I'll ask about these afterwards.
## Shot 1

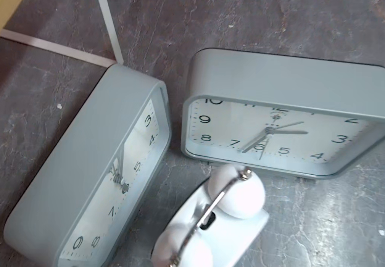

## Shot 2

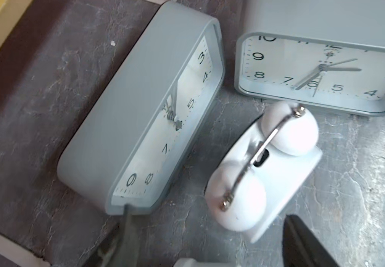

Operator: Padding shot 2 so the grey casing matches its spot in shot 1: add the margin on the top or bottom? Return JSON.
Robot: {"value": "top"}
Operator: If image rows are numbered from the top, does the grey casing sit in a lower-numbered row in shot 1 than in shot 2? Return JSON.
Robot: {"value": "no"}
